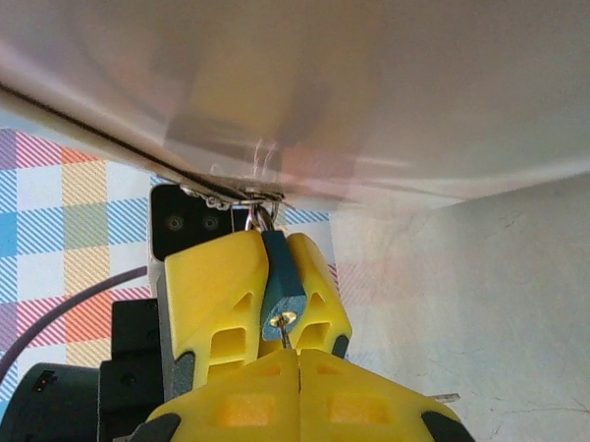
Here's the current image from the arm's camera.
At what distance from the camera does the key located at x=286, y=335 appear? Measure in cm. Around 11.3 cm
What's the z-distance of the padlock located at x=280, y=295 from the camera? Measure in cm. Around 10.3 cm
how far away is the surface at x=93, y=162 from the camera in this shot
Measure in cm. Around 77.7 cm
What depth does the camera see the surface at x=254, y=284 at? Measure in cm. Around 10.5 cm
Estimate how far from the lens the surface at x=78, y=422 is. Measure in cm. Around 19.1 cm
